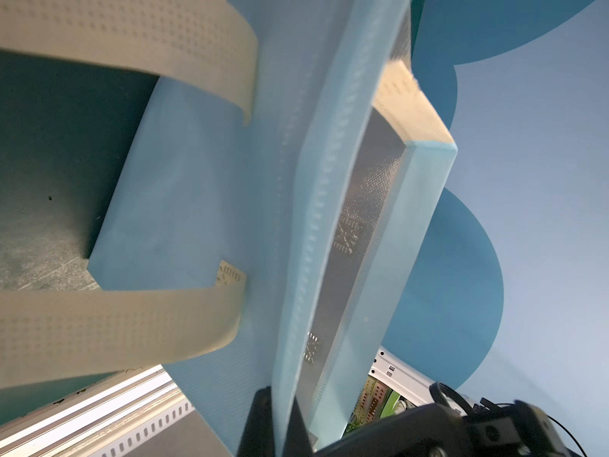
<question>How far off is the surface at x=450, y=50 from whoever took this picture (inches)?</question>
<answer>I'd estimate 24.0 inches.</answer>
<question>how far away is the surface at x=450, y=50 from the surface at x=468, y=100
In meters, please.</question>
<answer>Roughly 0.108 meters in a straight line.</answer>
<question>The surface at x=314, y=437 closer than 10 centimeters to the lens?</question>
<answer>nope</answer>
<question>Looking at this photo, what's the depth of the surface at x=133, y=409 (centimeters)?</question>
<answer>Maybe 33.2 centimeters.</answer>
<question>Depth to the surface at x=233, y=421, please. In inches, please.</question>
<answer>Estimated at 4.6 inches.</answer>
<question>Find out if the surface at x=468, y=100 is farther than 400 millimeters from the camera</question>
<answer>yep</answer>
